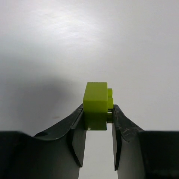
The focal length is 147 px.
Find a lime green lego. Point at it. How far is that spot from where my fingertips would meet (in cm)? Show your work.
Where the fingertips would meet: pixel (99, 107), depth ≈ 14.9 cm
Lime green lego: pixel (96, 100), depth ≈ 11.4 cm
Ahead = object depth − fingertip depth = 11.4 − 14.9 = -3.5 cm
Right of the fingertips ≈ -0.1 cm
Down from the fingertips ≈ -0.9 cm
Distance = √(ahead² + right² + down²) = √((-3.5)² + (-0.1)² + (-0.9)²) = 3.6 cm
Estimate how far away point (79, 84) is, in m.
0.23
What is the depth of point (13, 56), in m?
0.18
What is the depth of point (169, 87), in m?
0.32
